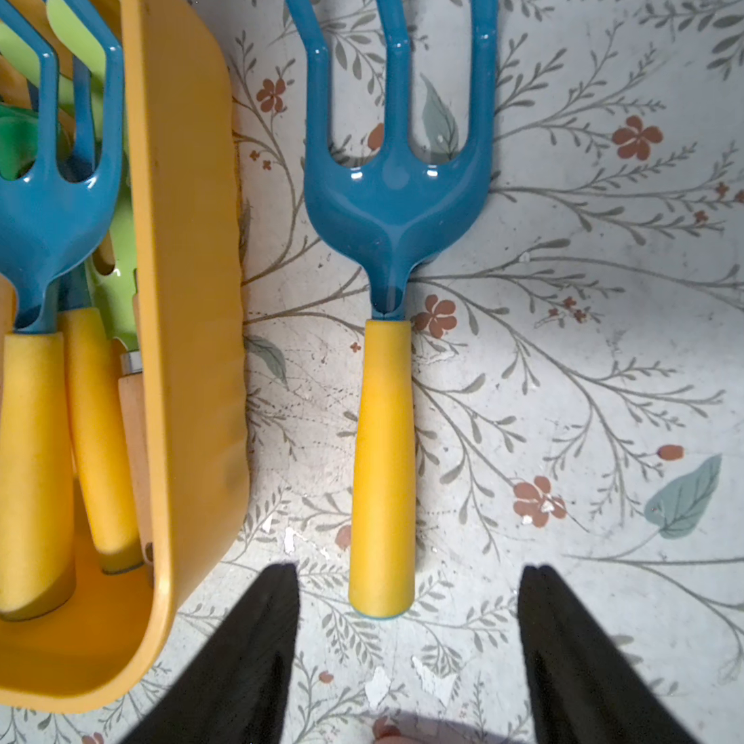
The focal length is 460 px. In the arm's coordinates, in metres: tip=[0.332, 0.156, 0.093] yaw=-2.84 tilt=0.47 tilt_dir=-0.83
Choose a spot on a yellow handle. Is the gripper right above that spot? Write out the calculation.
Yellow handle: at (385, 434)
Spot straight below the gripper: (465, 459)
Error right in the picture ≈ -0.028 m
Error up in the picture ≈ 0.012 m
Picture right, in the arm's axes = (cos(yaw), sin(yaw)) = (cos(-2.84), sin(-2.84)) = (-0.955, -0.297)
Picture up, in the arm's axes = (-sin(yaw), cos(yaw)) = (0.297, -0.955)
Move = error right × picture right + error up × picture up = -0.028 × (-0.955, -0.297) + 0.012 × (0.297, -0.955) = (0.030, -0.003) m
New position = tip + move = (0.332, 0.156) + (0.030, -0.003) = (0.362, 0.153) m
Distance to move = √(0.030² + (-0.003)²) = 0.030 m
Lined up (within 0.02 m)? 0.030 ≥ 0.02, so no
